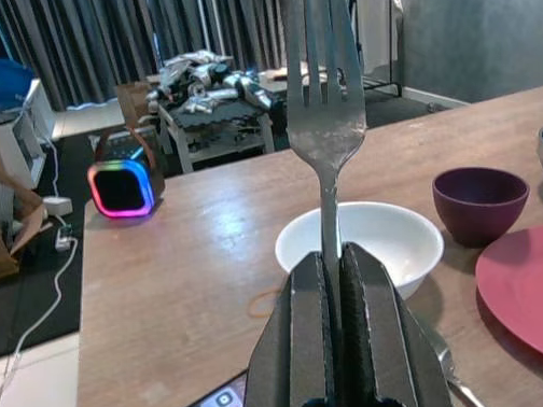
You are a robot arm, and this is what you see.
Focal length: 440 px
(1) Is point (x=208, y=302) nearer the camera than point (x=538, y=197), or is it the reverse?
Solution: point (x=208, y=302)
(2) Depth check: which is nearer the camera, point (x=278, y=177) or point (x=502, y=243)?
Solution: point (x=502, y=243)
(3) Compare point (x=306, y=85) with point (x=180, y=112): which one is closer to the camera?
Solution: point (x=306, y=85)
(4) For this image, determine the depth of point (x=306, y=130).
Solution: 13.2 centimeters
(5) Compute the norm of the vector from point (x=278, y=177) to point (x=306, y=130).
Solution: 56.6 centimeters
